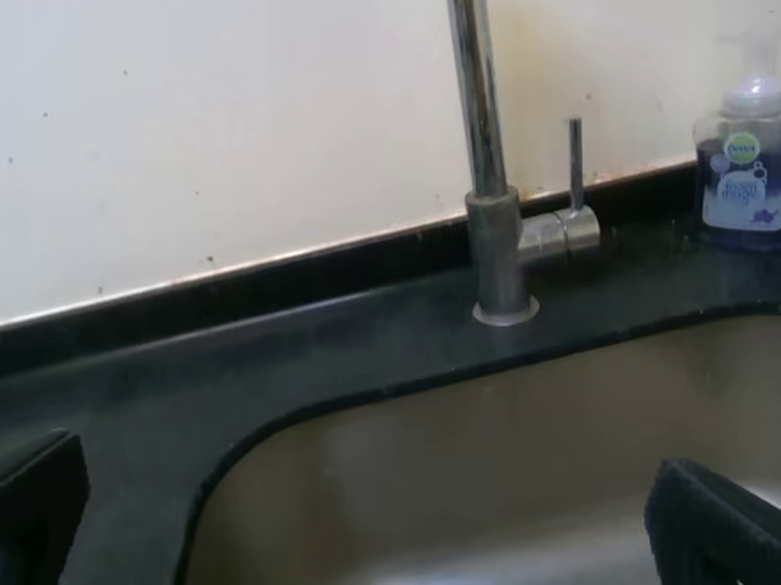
Starting at the soap bottle located at x=753, y=139 in the picture, which direction, left or right, leads horizontally to the faucet? Return JSON.

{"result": "left"}

Which should a helper touch first if told to work through the objects from right to left in this photo, the faucet or the soap bottle located at x=753, y=139? Return JSON.

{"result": "the soap bottle"}

